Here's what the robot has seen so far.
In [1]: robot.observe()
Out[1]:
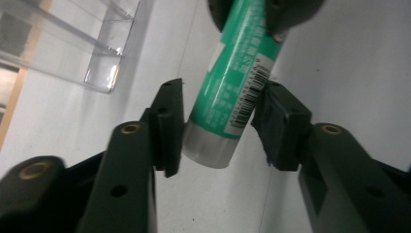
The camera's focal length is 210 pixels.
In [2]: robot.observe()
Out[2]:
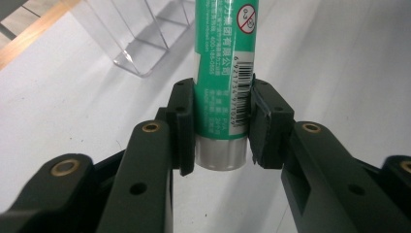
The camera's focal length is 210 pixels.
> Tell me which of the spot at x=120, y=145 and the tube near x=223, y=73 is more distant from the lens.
spot at x=120, y=145
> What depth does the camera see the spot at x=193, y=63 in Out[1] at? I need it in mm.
177
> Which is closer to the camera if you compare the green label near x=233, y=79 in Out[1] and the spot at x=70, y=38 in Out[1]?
green label near x=233, y=79 in Out[1]
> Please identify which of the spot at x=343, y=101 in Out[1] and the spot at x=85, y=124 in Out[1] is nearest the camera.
spot at x=343, y=101 in Out[1]
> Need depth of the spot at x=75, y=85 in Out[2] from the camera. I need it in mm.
239
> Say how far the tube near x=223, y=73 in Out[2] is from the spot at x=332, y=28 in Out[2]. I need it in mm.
180
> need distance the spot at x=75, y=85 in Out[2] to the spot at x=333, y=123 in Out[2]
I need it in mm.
263
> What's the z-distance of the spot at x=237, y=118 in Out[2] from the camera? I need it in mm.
92
